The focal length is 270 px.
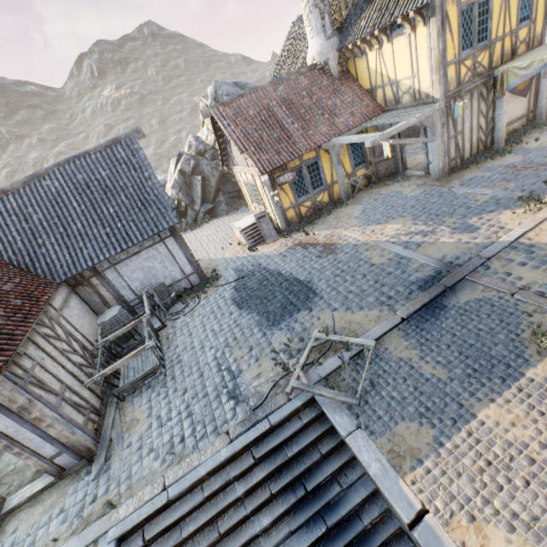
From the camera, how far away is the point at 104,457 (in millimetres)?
6254

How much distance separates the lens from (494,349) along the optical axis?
5168 mm

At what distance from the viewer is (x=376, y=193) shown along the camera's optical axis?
1275 centimetres

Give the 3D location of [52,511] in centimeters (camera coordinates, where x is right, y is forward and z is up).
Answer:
(-464, 575, -500)

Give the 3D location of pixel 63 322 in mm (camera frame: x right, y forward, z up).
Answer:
(-6215, 8102, -1456)

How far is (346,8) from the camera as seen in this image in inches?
487

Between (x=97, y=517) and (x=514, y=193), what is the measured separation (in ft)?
45.5

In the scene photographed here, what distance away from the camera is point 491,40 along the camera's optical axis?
9922mm

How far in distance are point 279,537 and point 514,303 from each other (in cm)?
645

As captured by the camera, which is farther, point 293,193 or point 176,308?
point 293,193

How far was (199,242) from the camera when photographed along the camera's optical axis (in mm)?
16312

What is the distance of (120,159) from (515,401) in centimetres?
1259

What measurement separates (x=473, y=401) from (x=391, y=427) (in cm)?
143

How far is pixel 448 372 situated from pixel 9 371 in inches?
338

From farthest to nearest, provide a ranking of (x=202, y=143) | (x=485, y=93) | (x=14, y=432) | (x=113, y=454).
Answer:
(x=202, y=143) → (x=485, y=93) → (x=113, y=454) → (x=14, y=432)

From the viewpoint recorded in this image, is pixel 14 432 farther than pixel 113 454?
No

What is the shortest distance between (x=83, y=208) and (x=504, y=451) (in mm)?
12308

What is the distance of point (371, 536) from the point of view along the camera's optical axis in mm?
4789

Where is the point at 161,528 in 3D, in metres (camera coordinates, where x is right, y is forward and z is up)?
(-2.01, 4.90, -4.57)

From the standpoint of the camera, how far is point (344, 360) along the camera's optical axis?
19.9 feet

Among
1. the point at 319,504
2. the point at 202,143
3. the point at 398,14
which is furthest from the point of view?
the point at 202,143

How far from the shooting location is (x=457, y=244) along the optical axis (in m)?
7.90

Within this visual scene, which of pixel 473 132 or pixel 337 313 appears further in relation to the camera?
pixel 473 132
